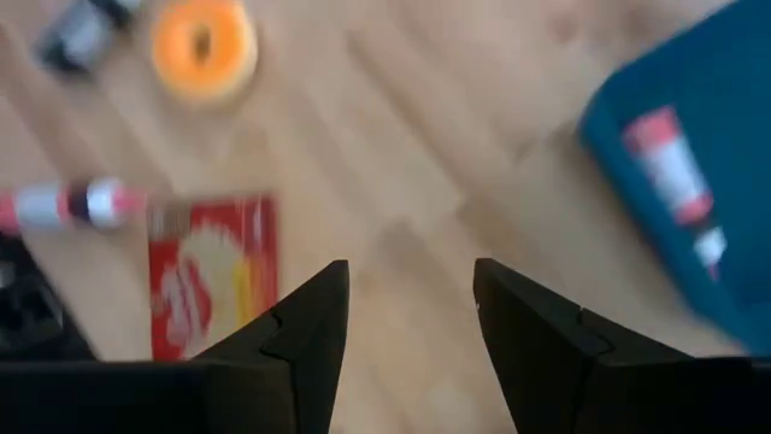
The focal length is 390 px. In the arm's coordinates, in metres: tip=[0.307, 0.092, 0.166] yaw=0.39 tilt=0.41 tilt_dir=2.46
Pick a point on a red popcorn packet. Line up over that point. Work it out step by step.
Red popcorn packet: pixel (212, 235)
Spot straight below the gripper: (449, 241)
Gap right in the picture ≈ -0.172 m
Gap up in the picture ≈ 0.002 m
Picture right, in the arm's axes = (cos(yaw), sin(yaw)) = (cos(0.39), sin(0.39)) = (0.925, 0.380)
Picture up, in the arm's axes = (-sin(yaw), cos(yaw)) = (-0.380, 0.925)
Move = gap right × picture right + gap up × picture up = -0.172 × (0.925, 0.380) + 0.002 × (-0.380, 0.925) = (-0.160, -0.064) m
New position = tip + move = (0.307, 0.092) + (-0.160, -0.064) = (0.147, 0.028) m
Distance to move = √((-0.160)² + (-0.064)²) = 0.172 m
Lined up before the move (within 0.02 m)? 0.172 ≥ 0.02, so no
